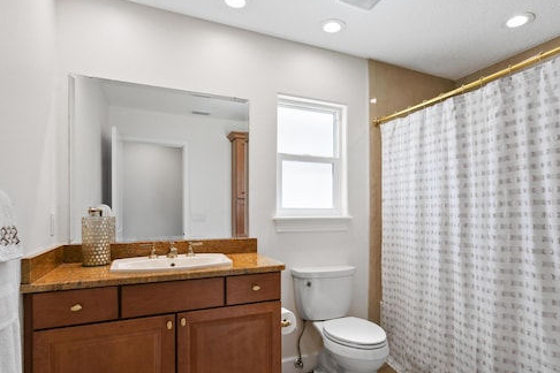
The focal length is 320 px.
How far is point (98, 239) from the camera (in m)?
1.709
